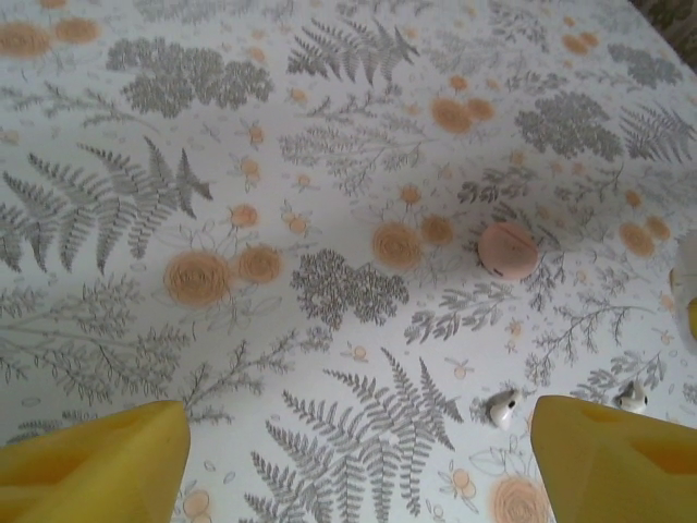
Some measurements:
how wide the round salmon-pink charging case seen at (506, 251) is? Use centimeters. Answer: 4.9 centimeters
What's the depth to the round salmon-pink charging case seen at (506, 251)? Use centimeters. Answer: 33.3 centimeters
